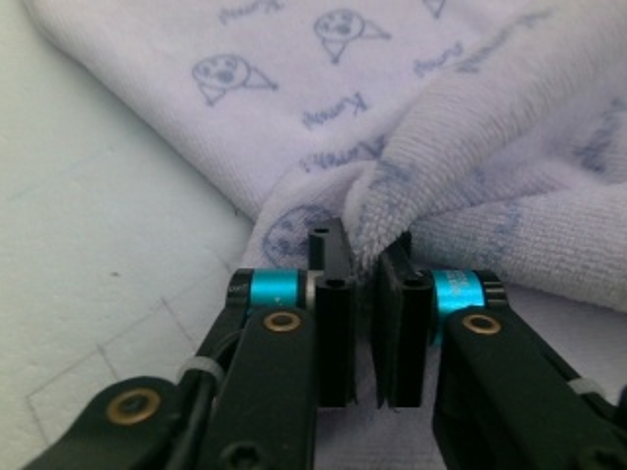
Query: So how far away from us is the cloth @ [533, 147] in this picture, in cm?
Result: 12.6
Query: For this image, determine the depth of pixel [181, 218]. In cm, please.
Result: 12.9
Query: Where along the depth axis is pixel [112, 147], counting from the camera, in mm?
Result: 139
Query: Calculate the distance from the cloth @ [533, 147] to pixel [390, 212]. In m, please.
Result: 0.060
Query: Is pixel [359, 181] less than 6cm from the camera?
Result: nope
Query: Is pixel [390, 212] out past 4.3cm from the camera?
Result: yep
